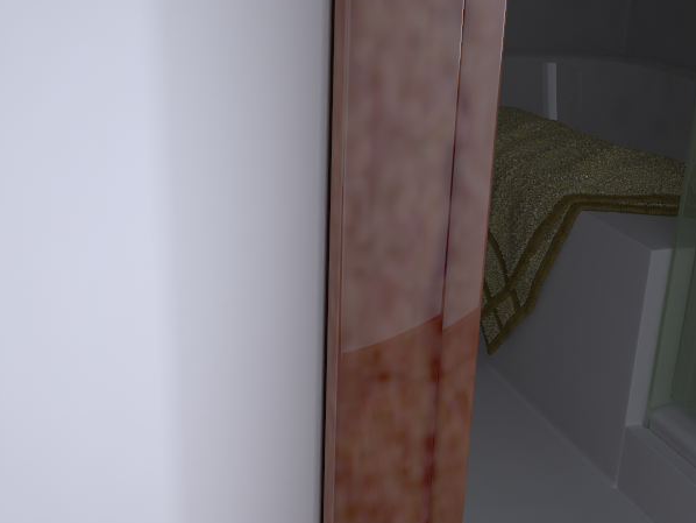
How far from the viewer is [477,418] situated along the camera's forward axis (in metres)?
2.11

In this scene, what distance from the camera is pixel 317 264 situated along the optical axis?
0.57 m

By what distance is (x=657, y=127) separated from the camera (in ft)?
10.3

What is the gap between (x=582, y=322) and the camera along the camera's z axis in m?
1.95

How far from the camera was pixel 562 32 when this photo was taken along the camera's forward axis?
3.53 metres

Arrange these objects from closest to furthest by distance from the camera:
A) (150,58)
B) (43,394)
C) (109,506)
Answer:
(150,58) → (43,394) → (109,506)

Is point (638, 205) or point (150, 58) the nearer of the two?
point (150, 58)

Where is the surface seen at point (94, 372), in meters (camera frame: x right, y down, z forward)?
(-0.14, 0.06, 0.55)

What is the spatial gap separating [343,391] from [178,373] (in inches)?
3.7

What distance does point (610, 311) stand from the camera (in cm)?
186

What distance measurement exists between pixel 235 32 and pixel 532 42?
3122mm

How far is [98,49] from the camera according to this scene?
0.49 metres

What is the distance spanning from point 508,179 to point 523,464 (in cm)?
57

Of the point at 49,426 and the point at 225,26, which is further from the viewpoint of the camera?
the point at 49,426

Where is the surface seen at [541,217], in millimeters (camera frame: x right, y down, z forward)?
(364, -82, 2001)

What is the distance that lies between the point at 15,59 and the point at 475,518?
1.45 m

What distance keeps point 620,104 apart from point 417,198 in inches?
114

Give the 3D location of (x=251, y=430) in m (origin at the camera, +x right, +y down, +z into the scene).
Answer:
(-0.06, 0.10, 0.59)

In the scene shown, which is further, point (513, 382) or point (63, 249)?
point (513, 382)

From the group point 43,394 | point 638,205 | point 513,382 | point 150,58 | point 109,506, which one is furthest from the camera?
point 513,382

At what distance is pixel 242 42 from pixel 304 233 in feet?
0.35

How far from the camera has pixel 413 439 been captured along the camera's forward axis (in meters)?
0.56

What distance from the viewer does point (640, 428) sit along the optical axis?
6.03 ft
